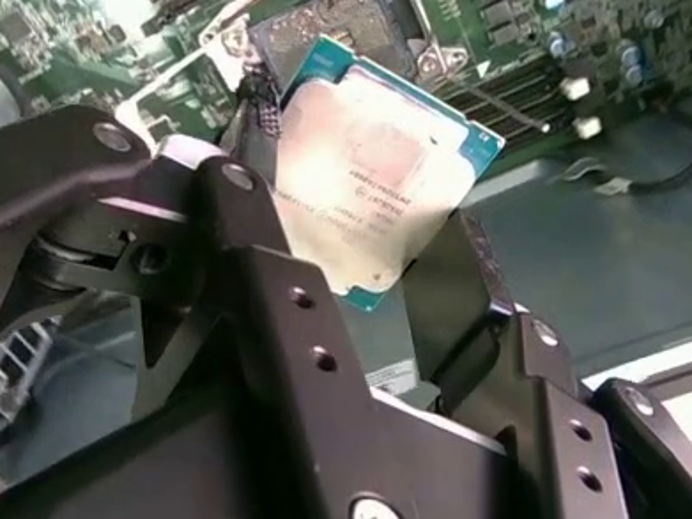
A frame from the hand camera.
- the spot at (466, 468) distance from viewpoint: 9 cm
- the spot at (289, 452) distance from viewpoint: 7 cm
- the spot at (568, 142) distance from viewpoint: 33 cm
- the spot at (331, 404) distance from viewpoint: 8 cm
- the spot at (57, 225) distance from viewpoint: 10 cm
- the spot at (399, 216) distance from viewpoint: 16 cm
